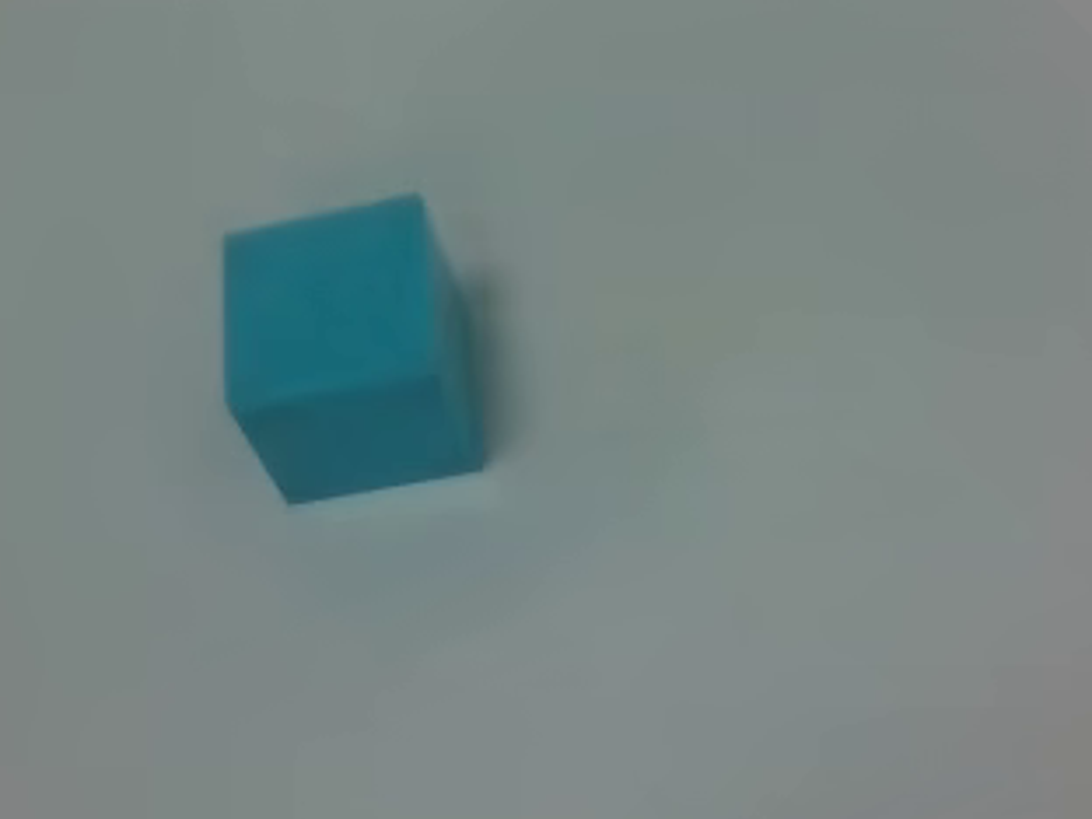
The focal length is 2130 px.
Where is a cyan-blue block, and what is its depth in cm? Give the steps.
Location: (351, 393)
Endpoints: (321, 215), (371, 487)
Size in pixels = sqrt((371 - 321)^2 + (487 - 215)^2) = 277 px
Actual size: about 5.2 cm
Distance from the camera = focal length * actual size / size in pixels = 2130 * 5.2 / 277 = 40.0 cm
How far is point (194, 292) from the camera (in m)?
0.435
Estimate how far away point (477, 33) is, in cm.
45.7
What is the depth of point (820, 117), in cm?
42.4
